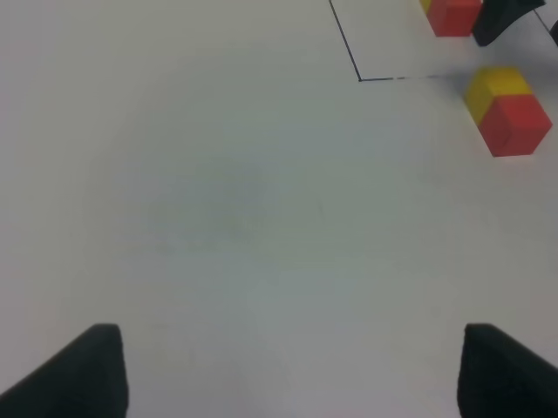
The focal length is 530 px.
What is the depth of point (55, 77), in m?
0.507
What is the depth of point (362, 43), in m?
0.576
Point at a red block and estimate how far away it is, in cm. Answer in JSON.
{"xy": [516, 124], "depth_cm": 46.0}
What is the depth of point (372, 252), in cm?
41.1
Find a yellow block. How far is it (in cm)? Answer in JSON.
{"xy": [493, 82], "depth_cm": 49.0}
